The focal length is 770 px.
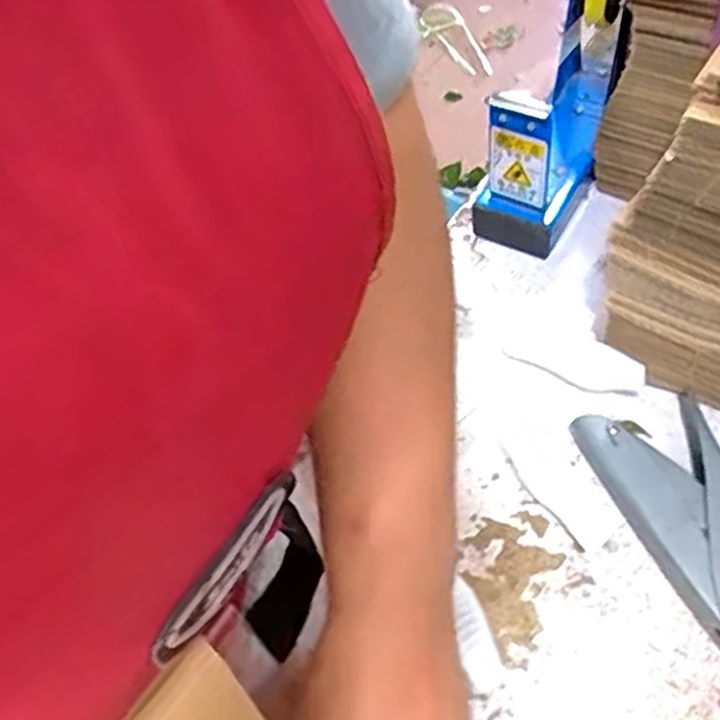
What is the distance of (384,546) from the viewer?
11.51 inches

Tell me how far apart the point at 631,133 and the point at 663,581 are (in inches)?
11.53

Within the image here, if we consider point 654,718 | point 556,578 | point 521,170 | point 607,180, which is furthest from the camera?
point 607,180

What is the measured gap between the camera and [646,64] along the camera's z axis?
1.531 ft

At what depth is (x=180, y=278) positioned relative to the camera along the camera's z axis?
142mm

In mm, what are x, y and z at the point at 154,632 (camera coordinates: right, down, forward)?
(-39, 52, 160)

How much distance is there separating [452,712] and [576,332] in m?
0.263

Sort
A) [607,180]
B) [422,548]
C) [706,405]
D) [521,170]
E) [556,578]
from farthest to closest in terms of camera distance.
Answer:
[607,180]
[521,170]
[706,405]
[556,578]
[422,548]

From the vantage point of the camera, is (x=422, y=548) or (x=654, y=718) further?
(x=654, y=718)

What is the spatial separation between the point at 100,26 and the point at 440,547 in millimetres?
232

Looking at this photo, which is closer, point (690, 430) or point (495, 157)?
point (690, 430)

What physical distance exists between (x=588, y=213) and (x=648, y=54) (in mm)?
135

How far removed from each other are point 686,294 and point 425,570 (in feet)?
0.669

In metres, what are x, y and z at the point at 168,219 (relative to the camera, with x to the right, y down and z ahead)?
(-0.034, -0.025, 0.140)

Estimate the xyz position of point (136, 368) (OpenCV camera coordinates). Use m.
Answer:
(-0.038, 0.001, 0.136)

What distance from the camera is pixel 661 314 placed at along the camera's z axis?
0.415 meters

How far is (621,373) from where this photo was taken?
17.91 inches

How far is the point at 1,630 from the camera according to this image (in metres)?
0.126

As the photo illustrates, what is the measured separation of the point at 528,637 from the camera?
0.392 meters

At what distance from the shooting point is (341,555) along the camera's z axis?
293 millimetres

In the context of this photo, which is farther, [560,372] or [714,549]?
[560,372]

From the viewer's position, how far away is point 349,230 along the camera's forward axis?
0.619ft
